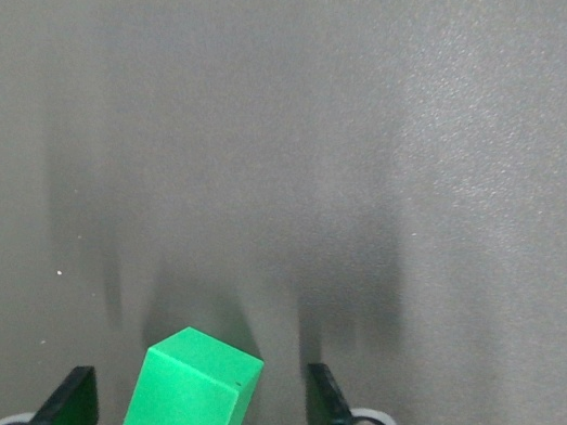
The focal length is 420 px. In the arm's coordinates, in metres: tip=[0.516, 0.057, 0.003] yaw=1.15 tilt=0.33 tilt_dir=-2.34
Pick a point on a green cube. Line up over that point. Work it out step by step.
Green cube: pixel (191, 416)
Going straight down, the gripper lands at: (202, 397)
Offset right in the picture ≈ 0.007 m (measured in the arm's xy plane; from this camera angle, the point appears left of the landing spot)
Offset up in the picture ≈ 0.004 m
Picture right, in the arm's axes = (cos(yaw), sin(yaw)) = (cos(1.15), sin(1.15)) = (0.408, 0.913)
Picture up, in the arm's axes = (-sin(yaw), cos(yaw)) = (-0.913, 0.408)
Move = offset right × picture right + offset up × picture up = 0.007 × (0.408, 0.913) + 0.004 × (-0.913, 0.408) = (-0.001, 0.008) m
Goal = tip + move = (0.516, 0.057) + (-0.001, 0.008) = (0.515, 0.065) m
Length of the move = √((-0.001)² + 0.008²) = 0.008 m
Lined up to begin with (within 0.02 m)? 0.008 < 0.02, so yes
